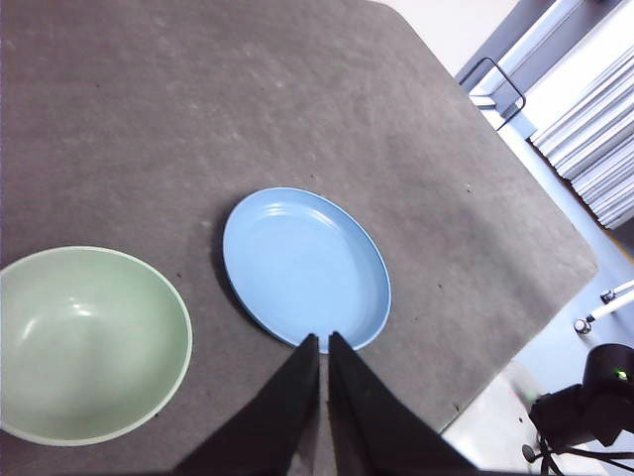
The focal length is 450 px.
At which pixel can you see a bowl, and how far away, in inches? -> (86,340), 13.7 inches
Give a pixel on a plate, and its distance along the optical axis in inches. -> (306,265), 19.5 inches
